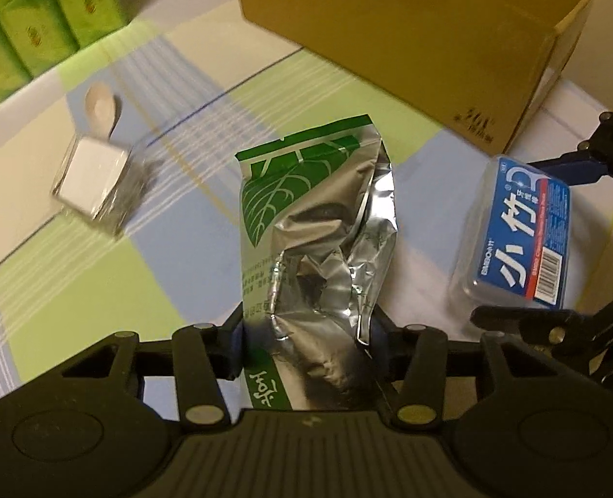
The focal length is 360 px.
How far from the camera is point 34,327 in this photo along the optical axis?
0.732ft

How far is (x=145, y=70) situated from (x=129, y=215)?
196mm

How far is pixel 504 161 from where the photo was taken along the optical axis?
6.76 inches

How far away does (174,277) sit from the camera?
0.783 feet

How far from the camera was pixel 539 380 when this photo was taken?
2.46 inches

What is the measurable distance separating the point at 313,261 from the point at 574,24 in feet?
0.867

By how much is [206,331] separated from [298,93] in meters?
0.263

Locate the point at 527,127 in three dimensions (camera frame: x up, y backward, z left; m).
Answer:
(0.111, -0.281, -0.207)

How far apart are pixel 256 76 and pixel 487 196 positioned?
10.11 inches

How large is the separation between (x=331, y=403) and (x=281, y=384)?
1.8 cm

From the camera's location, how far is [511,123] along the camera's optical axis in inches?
8.81

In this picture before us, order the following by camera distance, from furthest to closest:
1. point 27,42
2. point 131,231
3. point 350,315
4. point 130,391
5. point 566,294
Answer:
point 27,42 → point 131,231 → point 566,294 → point 350,315 → point 130,391

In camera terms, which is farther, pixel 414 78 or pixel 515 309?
pixel 414 78

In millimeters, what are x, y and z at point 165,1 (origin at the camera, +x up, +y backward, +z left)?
(367, -424, 216)

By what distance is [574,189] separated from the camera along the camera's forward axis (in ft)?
0.817

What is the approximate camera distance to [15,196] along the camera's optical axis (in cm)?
28.0

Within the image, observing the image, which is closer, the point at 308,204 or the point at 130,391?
the point at 130,391

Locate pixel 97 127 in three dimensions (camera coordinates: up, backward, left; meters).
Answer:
(0.119, -0.307, 0.211)

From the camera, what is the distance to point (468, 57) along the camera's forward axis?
210mm

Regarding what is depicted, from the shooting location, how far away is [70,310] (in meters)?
0.230

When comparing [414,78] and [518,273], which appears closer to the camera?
[518,273]

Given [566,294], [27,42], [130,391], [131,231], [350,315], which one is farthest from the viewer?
[27,42]

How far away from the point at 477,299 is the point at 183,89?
322 mm
